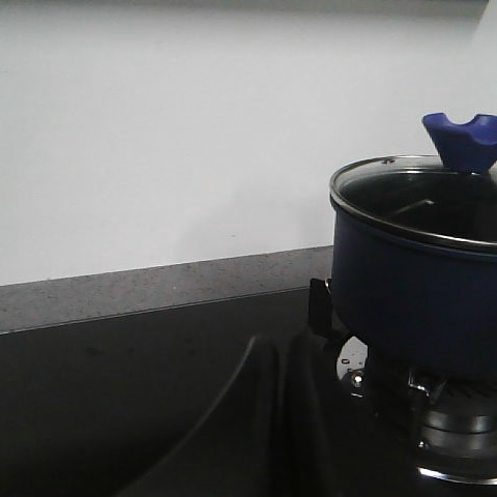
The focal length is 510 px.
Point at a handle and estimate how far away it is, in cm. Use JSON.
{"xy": [468, 147], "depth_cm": 30.4}
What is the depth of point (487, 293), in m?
0.269
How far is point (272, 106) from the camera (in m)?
0.540
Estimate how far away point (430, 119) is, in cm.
32.3
